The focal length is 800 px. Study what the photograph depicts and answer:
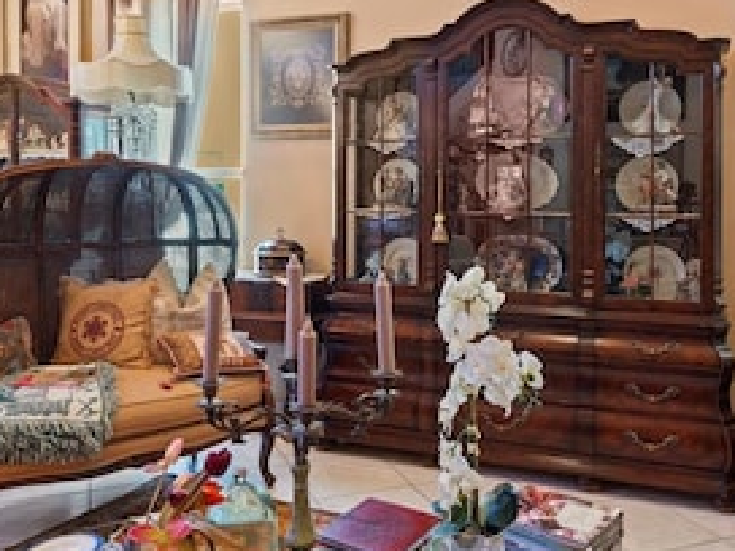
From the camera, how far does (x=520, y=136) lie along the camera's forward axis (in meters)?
3.51

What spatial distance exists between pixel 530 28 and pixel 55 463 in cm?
251

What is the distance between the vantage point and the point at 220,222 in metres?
4.13

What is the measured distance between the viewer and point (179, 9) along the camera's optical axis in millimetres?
4372

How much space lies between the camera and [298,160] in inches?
171

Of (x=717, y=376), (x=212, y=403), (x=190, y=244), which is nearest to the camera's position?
(x=212, y=403)

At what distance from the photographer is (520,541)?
182 cm

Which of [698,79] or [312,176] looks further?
[312,176]

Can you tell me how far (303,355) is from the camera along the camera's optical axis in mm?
1401

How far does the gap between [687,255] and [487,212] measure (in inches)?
33.9

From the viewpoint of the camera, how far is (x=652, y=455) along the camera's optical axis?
326 cm

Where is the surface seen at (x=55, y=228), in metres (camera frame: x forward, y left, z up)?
(3.64, 1.43, 0.23)

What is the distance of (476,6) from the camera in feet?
11.1

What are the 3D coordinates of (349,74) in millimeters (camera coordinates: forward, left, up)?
(3744, 85, 975)

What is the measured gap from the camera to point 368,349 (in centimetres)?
379

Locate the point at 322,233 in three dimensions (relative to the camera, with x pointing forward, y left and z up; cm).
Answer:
(432, 24, 24)

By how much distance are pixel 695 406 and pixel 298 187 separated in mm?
2272

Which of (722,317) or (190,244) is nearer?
(722,317)

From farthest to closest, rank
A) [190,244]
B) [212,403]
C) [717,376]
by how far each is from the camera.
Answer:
[190,244] → [717,376] → [212,403]

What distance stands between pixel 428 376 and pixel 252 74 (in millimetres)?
2002

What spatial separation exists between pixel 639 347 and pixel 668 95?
1.06 meters

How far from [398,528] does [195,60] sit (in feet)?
10.8
